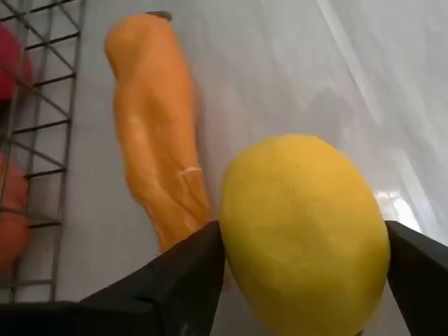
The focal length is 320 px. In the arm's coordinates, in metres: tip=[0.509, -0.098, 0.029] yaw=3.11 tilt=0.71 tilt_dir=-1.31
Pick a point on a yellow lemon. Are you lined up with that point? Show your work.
Yellow lemon: pixel (305, 235)
Going straight down, the gripper lands at: (303, 236)
Gap right in the image ~ 0.004 m
Gap up in the image ~ -0.004 m
Image right, in the arm's axes = (cos(yaw), sin(yaw)) = (cos(3.11), sin(3.11)) = (-1.000, 0.032)
Image up, in the arm's axes = (-sin(yaw), cos(yaw)) = (-0.032, -1.000)
Move = gap right * image right + gap up * image up = 0.004 * (-1.000, 0.032) + (-0.004) * (-0.032, -1.000) = (-0.004, 0.004) m
New position = tip + move = (0.509, -0.098) + (-0.004, 0.004) = (0.505, -0.094) m
Distance to move = sqrt((-0.004)**2 + 0.004**2) = 0.006 m
Lined up (within 0.02 m)? 0.006 < 0.02, so yes
